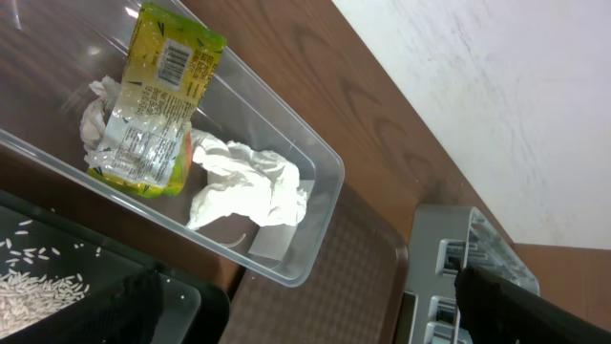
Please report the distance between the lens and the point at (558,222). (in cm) About 81.6 centimetres.
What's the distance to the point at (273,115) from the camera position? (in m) Somewhere near 0.280 metres.
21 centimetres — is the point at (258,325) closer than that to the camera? No.
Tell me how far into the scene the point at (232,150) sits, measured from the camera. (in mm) Estimated at 302 millimetres.
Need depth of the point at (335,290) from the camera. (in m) I'd estimate 0.427 metres.
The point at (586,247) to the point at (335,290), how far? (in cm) 88.4 centimetres or so.
